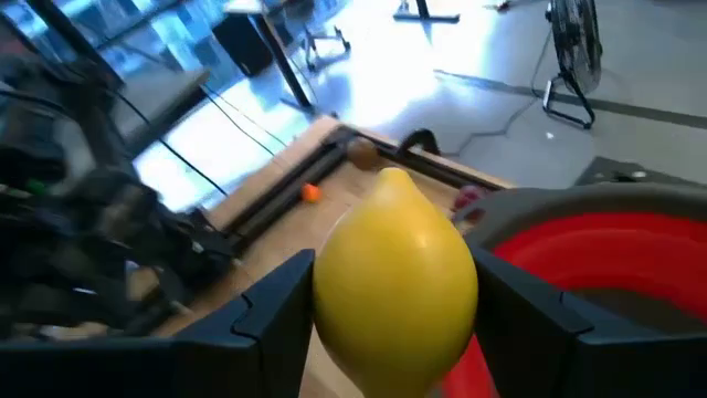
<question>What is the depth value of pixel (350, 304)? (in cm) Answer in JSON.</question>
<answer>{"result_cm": 8.2}</answer>
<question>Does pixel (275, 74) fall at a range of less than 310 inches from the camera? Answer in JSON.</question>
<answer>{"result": true}</answer>
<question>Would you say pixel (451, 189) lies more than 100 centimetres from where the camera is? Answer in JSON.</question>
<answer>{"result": false}</answer>
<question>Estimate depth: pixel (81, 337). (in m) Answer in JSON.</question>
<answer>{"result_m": 0.522}</answer>
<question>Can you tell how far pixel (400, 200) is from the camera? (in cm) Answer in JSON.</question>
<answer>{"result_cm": 9.2}</answer>
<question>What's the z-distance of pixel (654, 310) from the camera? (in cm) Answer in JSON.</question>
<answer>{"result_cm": 21.5}</answer>
